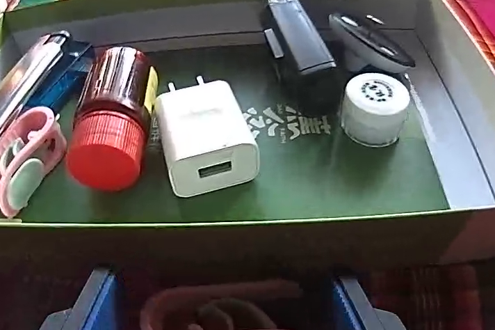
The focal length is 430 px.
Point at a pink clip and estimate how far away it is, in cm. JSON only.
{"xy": [222, 328], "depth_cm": 12.0}
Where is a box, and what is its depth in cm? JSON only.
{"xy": [187, 238], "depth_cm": 11.6}
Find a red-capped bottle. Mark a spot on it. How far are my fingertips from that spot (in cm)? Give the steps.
Where the fingertips would meet: pixel (221, 282), depth ~ 12.9 cm
Red-capped bottle: pixel (110, 130), depth ~ 14.8 cm
Forward = object depth - fingertip depth = 14.8 - 12.9 = 1.9 cm
Right of the fingertips ~ -3.9 cm
Down from the fingertips ~ -4.9 cm
Total distance = sqrt(forward**2 + right**2 + down**2) = sqrt(1.9**2 + (-3.9)**2 + (-4.9)**2) = 6.5 cm
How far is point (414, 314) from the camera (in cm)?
12.4
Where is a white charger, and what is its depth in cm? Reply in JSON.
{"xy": [208, 137], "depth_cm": 15.1}
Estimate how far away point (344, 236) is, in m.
0.11
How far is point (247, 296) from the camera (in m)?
0.12
